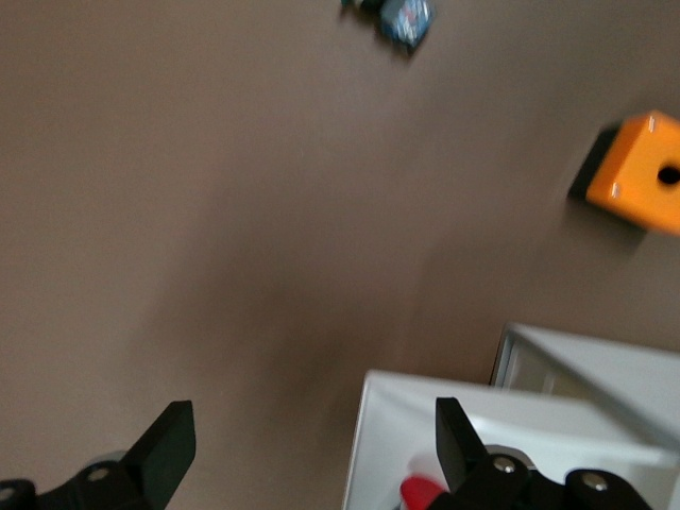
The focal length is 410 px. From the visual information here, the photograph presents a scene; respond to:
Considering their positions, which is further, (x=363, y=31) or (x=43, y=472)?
(x=43, y=472)

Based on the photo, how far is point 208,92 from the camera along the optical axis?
37.9 centimetres

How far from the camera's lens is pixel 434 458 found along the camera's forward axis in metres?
0.269

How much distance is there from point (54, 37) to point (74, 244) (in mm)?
190

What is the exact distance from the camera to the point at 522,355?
39.1 centimetres

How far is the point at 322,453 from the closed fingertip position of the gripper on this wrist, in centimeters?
31.1

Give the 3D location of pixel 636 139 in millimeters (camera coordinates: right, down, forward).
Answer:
(238, -95, 329)

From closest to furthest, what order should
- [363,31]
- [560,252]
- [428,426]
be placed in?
[428,426] < [363,31] < [560,252]

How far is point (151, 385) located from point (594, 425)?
1.296 ft

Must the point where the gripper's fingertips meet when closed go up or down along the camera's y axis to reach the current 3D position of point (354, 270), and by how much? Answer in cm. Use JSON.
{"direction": "up", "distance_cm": 4.6}

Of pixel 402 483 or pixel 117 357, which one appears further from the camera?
pixel 117 357

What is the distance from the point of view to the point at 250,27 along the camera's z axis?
370mm

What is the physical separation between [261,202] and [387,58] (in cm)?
17.6

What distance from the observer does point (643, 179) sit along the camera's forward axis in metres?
0.331

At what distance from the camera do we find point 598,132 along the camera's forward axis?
1.265 feet

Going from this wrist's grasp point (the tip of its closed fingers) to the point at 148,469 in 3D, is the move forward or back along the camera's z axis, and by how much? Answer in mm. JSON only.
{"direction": "back", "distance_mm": 49}

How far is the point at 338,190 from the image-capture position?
394 millimetres

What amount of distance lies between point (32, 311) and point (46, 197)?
0.387 ft

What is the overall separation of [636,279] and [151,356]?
497 mm

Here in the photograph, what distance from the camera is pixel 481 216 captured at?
0.398 meters

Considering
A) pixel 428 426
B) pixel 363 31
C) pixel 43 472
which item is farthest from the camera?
pixel 43 472

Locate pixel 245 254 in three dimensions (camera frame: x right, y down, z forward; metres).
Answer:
(-0.094, -0.002, 0.403)

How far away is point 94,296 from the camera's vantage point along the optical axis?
0.409 m

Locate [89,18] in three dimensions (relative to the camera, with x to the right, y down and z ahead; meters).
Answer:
(-0.228, -0.215, 0.368)

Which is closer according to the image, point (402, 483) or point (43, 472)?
point (402, 483)

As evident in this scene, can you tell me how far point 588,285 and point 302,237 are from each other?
289 mm

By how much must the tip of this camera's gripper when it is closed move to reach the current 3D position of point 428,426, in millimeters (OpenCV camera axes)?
(66, 49, 99)
